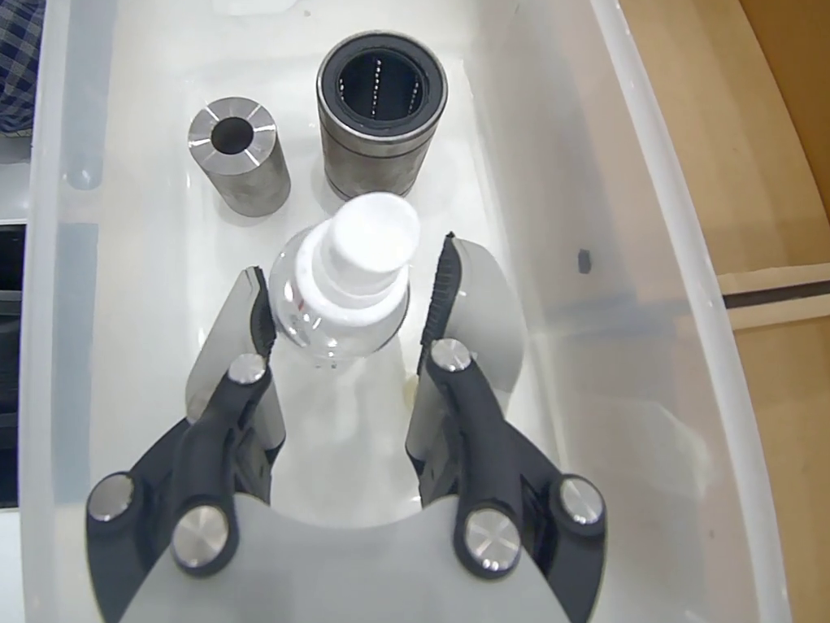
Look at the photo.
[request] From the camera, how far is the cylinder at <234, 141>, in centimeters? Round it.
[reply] 17 cm
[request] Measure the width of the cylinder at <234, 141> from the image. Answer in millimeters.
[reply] 35 mm
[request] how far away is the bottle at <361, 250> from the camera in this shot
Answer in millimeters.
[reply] 83 mm
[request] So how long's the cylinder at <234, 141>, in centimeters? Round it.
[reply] 6 cm
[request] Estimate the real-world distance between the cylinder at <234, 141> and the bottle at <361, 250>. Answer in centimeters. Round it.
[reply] 12 cm
